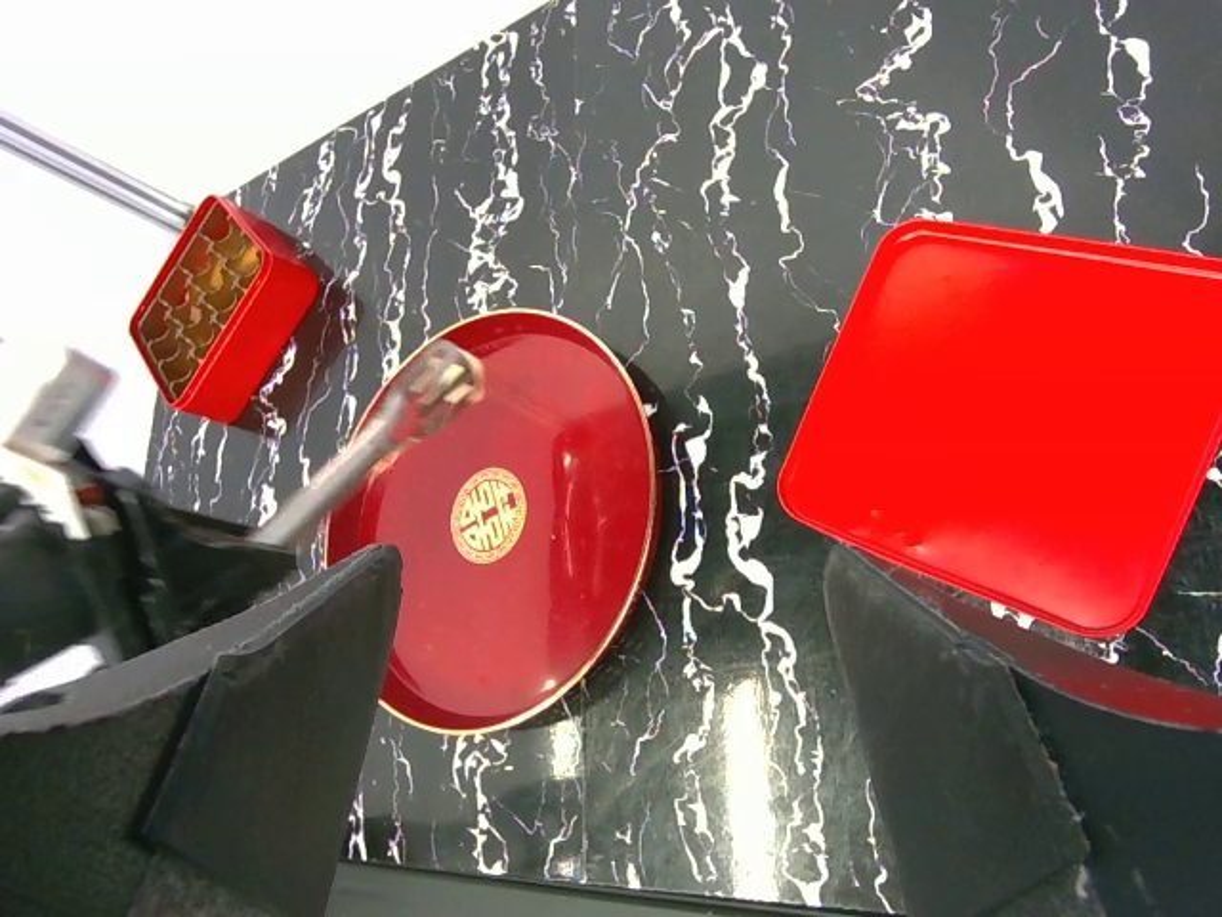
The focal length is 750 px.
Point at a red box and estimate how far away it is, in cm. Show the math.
Pixel: (214, 371)
Edges: (168, 402), (272, 226)
Size in the image = sqrt((272 - 168)^2 + (402 - 226)^2) = 204 px
Physical size: about 20.4 cm
Depth = focal length * physical size / size in the image = 750 * 20.4 / 204 = 75.0 cm
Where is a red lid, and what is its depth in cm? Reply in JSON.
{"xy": [1007, 434], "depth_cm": 37.9}
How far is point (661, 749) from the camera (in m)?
0.44
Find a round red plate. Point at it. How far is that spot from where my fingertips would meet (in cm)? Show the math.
Where the fingertips would meet: at (609, 564), depth: about 14.9 cm
Round red plate: at (520, 511), depth: about 53.1 cm
Forward = object depth - fingertip depth = 53.1 - 14.9 = 38.2 cm
Right of the fingertips: about -6.8 cm
Down from the fingertips: about 1.2 cm
Distance = sqrt(forward^2 + right^2 + down^2) = sqrt(38.2^2 + (-6.8)^2 + 1.2^2) = 38.8 cm
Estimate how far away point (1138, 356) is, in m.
0.36
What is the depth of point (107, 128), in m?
0.83
